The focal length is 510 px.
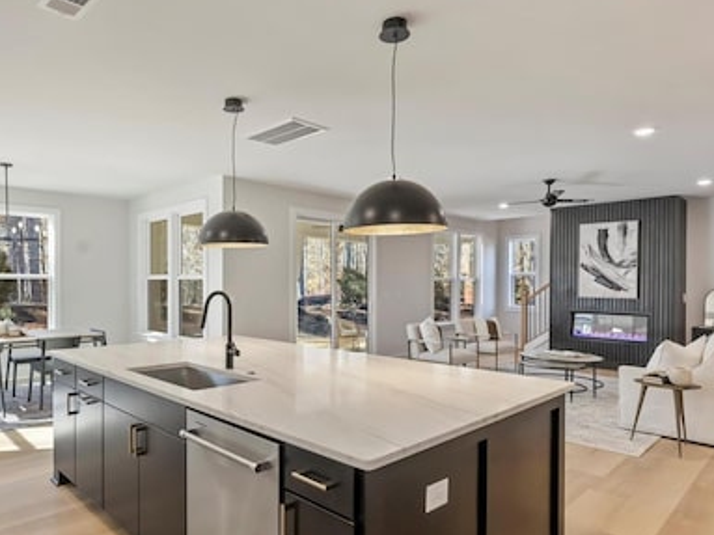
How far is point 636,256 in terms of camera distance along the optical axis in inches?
324

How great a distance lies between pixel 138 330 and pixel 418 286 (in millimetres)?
4581

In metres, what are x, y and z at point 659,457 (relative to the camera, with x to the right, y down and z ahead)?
(2.26, 1.45, 4.16)

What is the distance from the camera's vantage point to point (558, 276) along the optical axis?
29.3 feet

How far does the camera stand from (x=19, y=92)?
3113 millimetres

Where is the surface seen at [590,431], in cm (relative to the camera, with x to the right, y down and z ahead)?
(201, 145, 475)

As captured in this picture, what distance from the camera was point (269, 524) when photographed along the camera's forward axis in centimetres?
167

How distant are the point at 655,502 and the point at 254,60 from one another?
3551 mm

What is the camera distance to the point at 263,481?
1.68 meters

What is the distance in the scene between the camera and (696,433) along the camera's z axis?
4548 mm

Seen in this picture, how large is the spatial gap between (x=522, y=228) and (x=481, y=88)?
8.04 m

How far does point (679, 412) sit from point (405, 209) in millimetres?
3377

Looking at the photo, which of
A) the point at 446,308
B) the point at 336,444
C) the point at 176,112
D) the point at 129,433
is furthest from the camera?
the point at 446,308

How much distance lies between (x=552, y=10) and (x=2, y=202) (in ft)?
21.6

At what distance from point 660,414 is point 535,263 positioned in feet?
21.0

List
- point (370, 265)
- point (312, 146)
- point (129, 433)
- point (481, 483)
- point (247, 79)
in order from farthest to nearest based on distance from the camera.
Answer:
point (370, 265), point (312, 146), point (247, 79), point (129, 433), point (481, 483)

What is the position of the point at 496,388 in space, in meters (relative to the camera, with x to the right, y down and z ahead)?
(0.60, 0.54, 2.33)

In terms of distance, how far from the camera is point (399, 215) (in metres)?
2.33

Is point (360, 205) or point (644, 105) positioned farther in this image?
point (644, 105)

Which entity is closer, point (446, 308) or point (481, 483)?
point (481, 483)

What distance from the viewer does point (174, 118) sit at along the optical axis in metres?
3.78

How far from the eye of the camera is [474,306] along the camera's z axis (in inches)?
422

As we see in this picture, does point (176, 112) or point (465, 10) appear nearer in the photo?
point (465, 10)
